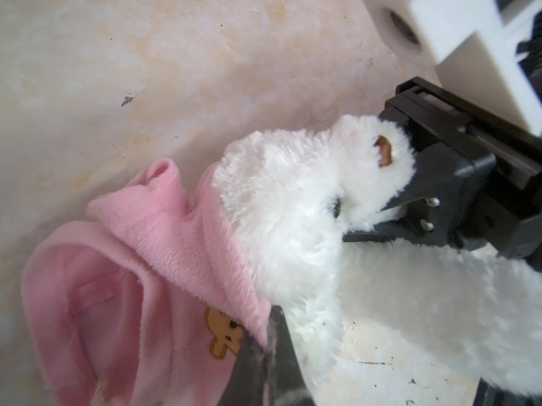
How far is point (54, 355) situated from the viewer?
0.451 ft

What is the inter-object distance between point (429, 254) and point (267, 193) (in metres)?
0.102

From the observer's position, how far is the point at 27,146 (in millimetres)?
178

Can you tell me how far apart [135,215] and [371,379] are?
21.8cm

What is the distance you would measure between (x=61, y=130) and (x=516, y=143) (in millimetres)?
304

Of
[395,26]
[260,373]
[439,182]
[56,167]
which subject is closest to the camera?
[260,373]

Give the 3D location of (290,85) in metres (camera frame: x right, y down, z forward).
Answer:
(0.023, -0.137, 0.279)

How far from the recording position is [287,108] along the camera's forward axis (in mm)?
265

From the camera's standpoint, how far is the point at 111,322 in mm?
150

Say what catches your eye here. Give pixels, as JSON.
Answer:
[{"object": "pink hoodie", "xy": [131, 281]}]

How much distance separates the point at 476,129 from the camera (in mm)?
115

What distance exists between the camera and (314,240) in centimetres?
10.5

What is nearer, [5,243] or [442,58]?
[442,58]

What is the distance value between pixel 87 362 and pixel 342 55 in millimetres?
410

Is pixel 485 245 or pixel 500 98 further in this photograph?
pixel 485 245

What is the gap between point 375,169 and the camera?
0.347 feet

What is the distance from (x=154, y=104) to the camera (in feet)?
0.724

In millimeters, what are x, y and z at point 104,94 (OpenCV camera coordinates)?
(-161, -98, 209)
